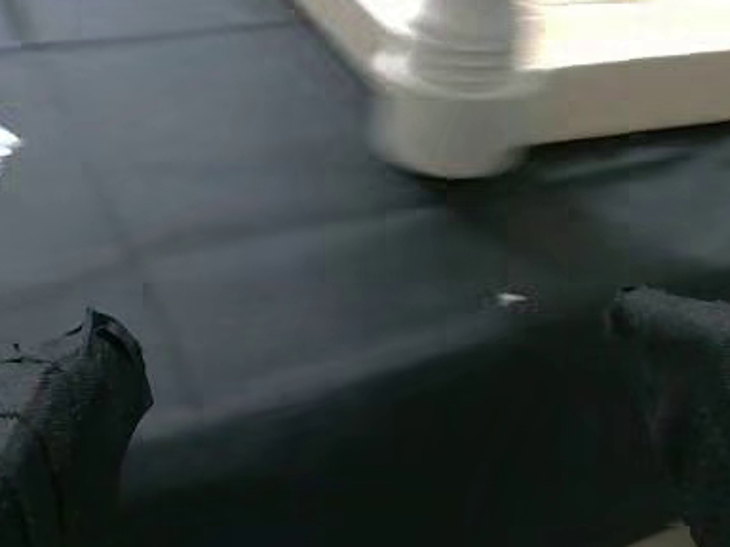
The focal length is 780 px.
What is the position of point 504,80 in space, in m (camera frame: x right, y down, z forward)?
(0.048, -0.067, 0.267)

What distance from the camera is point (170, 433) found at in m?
0.189

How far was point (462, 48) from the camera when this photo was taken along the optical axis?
0.257m

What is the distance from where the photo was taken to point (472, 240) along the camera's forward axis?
0.264 m

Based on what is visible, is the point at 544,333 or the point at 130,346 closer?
the point at 130,346

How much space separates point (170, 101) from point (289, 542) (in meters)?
0.198

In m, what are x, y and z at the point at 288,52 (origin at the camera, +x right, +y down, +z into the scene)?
(-0.039, -0.109, 0.378)

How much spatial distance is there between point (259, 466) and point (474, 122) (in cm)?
14.4

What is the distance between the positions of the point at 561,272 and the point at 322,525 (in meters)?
0.111

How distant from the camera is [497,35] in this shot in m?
0.255

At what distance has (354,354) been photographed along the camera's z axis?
0.217m

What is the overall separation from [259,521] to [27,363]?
0.131 metres

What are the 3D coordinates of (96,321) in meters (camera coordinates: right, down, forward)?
(-0.033, 0.006, 0.093)

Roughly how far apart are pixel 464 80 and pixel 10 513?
225mm

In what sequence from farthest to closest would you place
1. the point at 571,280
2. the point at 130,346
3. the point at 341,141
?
1. the point at 341,141
2. the point at 571,280
3. the point at 130,346

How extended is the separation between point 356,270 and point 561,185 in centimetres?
9.8

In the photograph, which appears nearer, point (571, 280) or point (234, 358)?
point (234, 358)

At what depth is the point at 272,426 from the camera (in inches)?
7.79

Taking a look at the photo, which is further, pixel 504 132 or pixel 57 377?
pixel 504 132

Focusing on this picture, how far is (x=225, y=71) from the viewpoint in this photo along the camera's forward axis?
1.162ft

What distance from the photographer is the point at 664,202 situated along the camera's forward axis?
0.294 metres

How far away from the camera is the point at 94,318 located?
94 millimetres

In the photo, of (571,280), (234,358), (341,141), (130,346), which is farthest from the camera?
(341,141)
